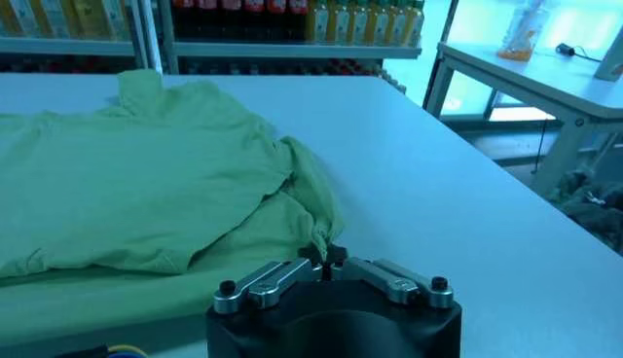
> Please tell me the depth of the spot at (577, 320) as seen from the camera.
The camera is 0.24 meters from the spot at (577, 320).
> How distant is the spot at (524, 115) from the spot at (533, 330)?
My estimate is 2.66 meters.
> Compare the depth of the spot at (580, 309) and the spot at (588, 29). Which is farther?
The spot at (588, 29).
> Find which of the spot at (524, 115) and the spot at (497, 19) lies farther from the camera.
The spot at (524, 115) is more distant.
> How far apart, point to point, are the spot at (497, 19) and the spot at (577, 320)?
Just about 2.03 meters.
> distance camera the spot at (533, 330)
0.23 meters.
